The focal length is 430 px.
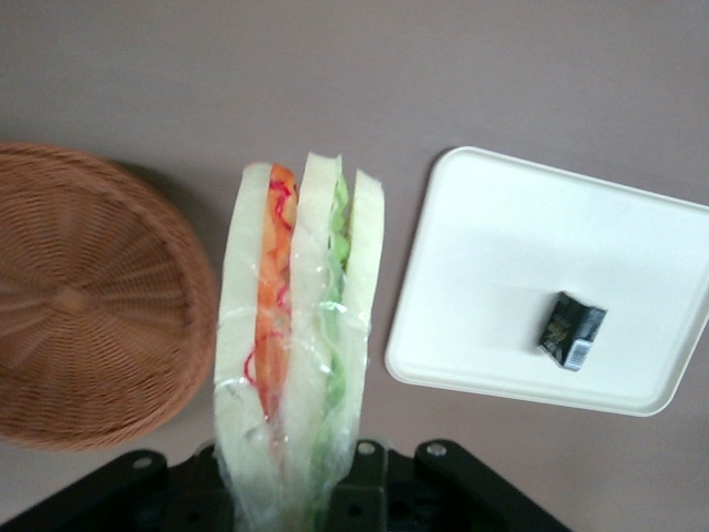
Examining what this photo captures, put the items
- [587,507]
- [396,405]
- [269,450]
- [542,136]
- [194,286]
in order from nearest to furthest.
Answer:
[269,450] < [194,286] < [542,136] < [396,405] < [587,507]

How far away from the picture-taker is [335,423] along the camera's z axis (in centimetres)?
11.3

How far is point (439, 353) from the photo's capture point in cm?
49.0

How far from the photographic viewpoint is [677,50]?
43.2 cm

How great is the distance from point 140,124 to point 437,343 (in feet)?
1.236

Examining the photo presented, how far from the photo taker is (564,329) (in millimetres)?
462

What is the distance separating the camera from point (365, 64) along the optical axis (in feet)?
1.336

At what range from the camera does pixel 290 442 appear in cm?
10.7

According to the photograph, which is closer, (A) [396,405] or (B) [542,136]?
(B) [542,136]

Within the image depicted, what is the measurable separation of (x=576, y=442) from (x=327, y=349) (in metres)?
0.551

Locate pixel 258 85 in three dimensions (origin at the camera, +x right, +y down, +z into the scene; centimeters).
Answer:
(-9.4, -17.5, 40.4)

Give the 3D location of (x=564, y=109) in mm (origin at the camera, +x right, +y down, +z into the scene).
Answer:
(210, -165, 435)

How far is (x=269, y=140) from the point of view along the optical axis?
41.7 centimetres

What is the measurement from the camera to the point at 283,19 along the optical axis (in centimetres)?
39.1

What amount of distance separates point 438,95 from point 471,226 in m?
0.136

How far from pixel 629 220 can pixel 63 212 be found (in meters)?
0.582

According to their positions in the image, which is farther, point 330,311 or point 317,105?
point 317,105
